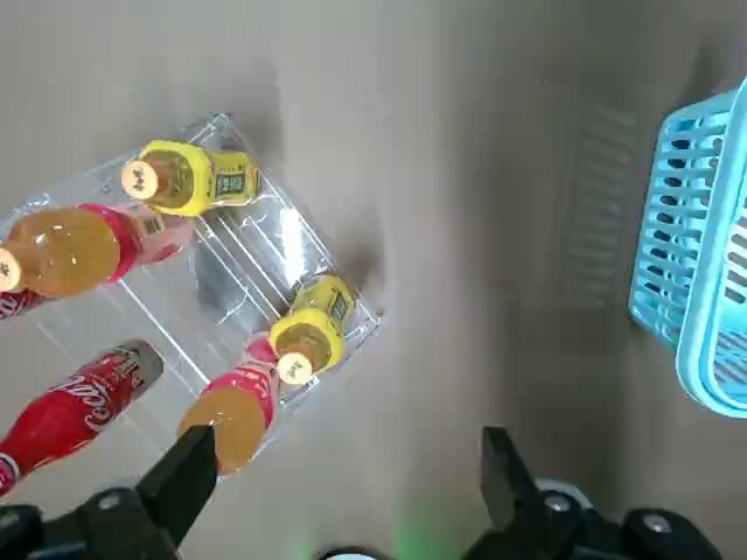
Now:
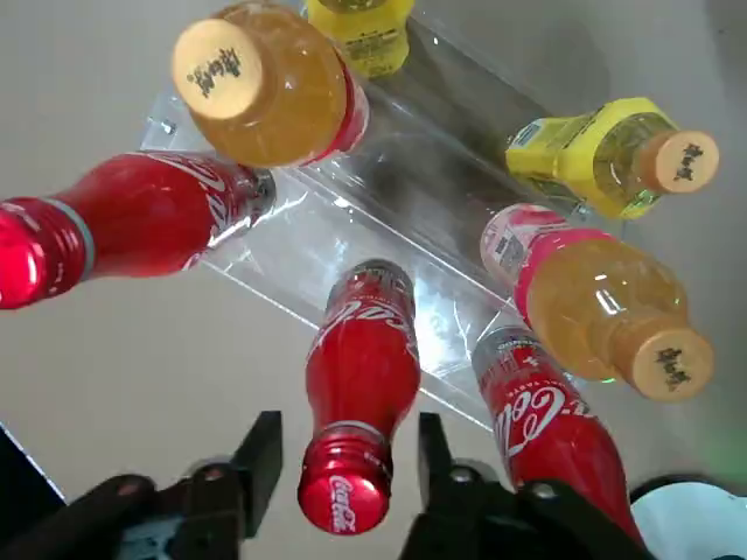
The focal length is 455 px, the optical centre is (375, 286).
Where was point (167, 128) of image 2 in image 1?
hidden
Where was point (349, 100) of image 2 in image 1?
[121, 265]
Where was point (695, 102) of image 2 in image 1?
[435, 302]
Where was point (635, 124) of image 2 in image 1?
[301, 330]
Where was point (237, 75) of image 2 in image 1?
[6, 276]
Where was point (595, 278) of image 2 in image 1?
[219, 412]
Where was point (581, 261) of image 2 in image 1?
[218, 401]
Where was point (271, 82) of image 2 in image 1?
[29, 279]
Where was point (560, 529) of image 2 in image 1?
on the gripper
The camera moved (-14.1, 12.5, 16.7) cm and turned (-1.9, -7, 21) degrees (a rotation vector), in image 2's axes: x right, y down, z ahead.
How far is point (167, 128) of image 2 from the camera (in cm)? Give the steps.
In image 1: hidden, so can't triangulate
Estimated depth ≈ 26.6 cm
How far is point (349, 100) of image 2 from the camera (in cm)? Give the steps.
In image 1: (121, 265)
Lens distortion: small
With the camera's turn undone = (121, 265) rotated by (1.9, 7, -21) degrees = (195, 329)
Parallax in y = 329 − 100 = 229 px
Pixels from centre = 329 − 286 = 43 px
Depth = (focal length × move down − pixels from centre × move ahead) ÷ parallax = (455 × 12.5 − 43 × 16.7) ÷ 229 = (5687.5 − 718.1) ÷ 229 = 4969.4 ÷ 229 = 21.7 cm
